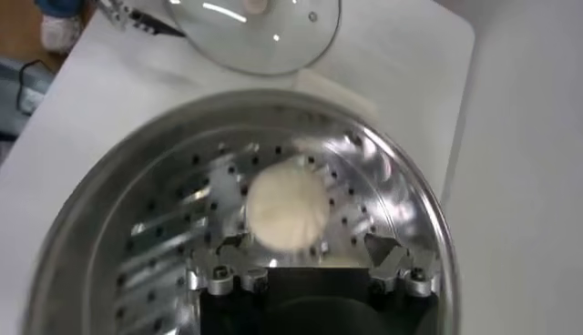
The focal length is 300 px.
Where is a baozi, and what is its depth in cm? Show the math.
Location: (284, 209)
Edge pixels: (246, 205), (329, 205)
Apparent span = 329 - 246 = 83 px
Actual span: about 7.4 cm
Depth = focal length * actual span / apparent span = 300 * 7.4 / 83 = 26.7 cm
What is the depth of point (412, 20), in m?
0.55
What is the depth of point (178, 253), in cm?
25.4
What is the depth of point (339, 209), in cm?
30.0
